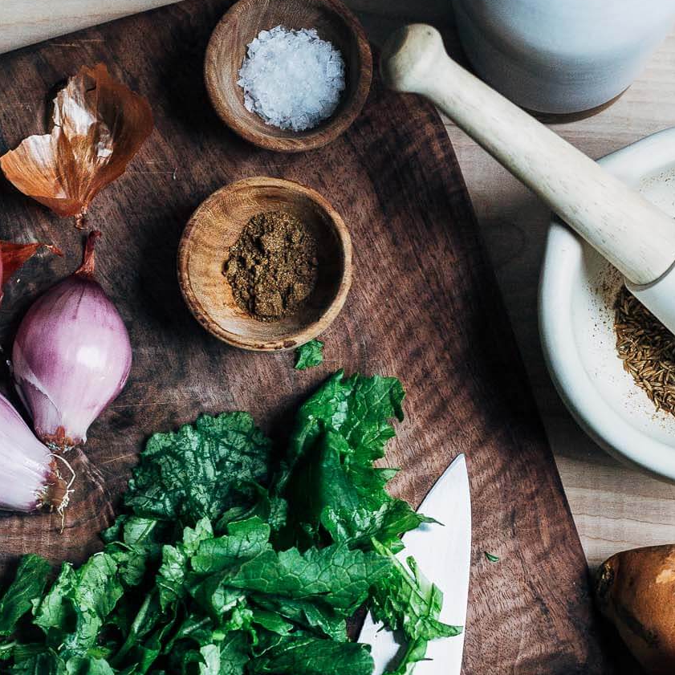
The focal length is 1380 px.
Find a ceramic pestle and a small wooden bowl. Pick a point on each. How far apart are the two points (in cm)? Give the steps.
Ceramic pestle: at (616, 221), depth ≈ 43.2 cm
Small wooden bowl: at (222, 237), depth ≈ 48.1 cm
Gap across the image ≈ 12.9 cm
Depth gap = 48.1 - 43.2 = 4.9 cm
Distance = √(gap across the image² + depth gap²) = √(12.9² + 4.9²) = 13.8 cm
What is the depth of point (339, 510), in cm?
46.0
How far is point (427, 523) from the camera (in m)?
0.48
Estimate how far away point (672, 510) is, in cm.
50.5
